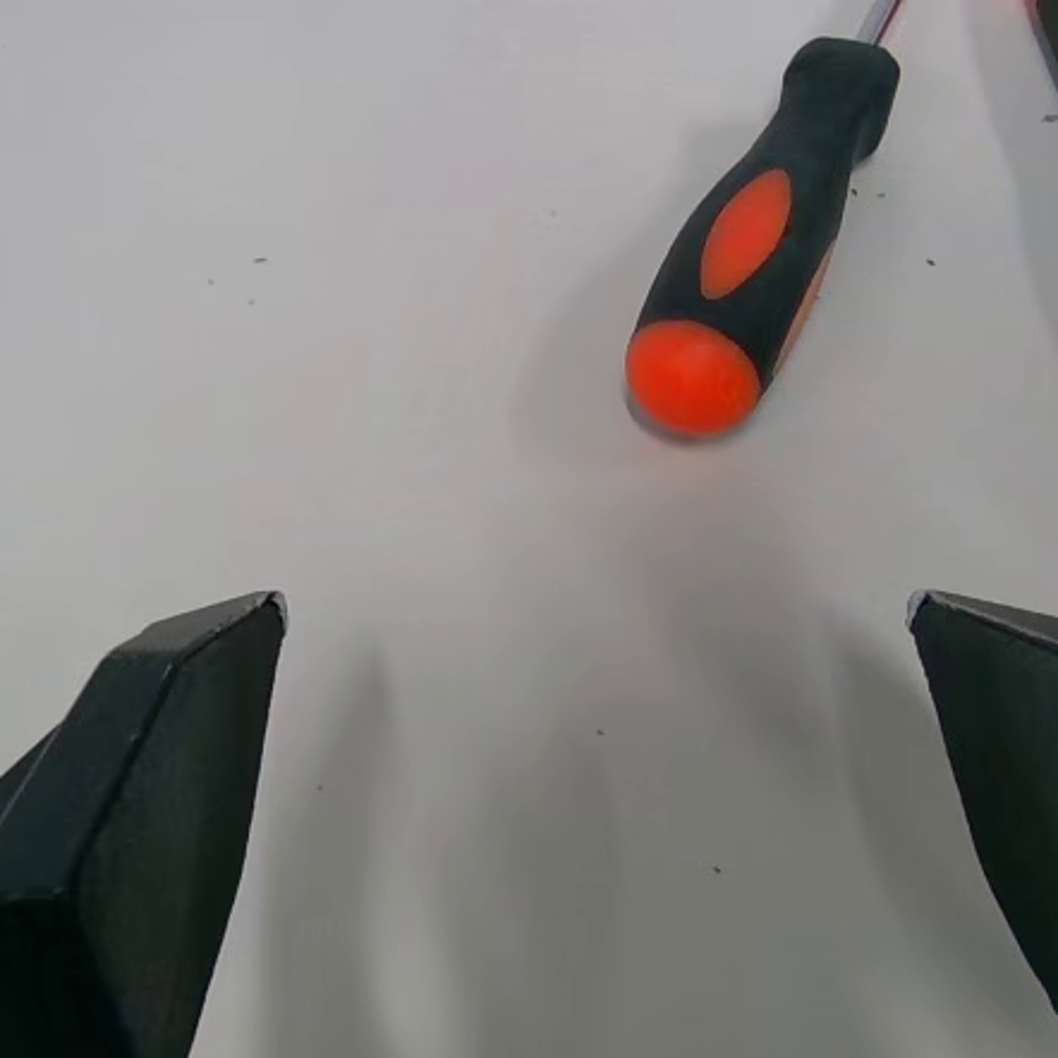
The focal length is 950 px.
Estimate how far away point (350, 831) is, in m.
0.130
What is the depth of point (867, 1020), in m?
0.110
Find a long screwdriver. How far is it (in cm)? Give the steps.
Pixel: (724, 312)
Edges: (718, 185), (832, 241)
Apparent span = √((832 - 718)² + (241 - 185)²) = 127 px
True span ≈ 2.1 cm
Depth = focal length · true span / apparent span = 950 · 2.1 / 127 = 15.7 cm
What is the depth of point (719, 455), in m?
0.148
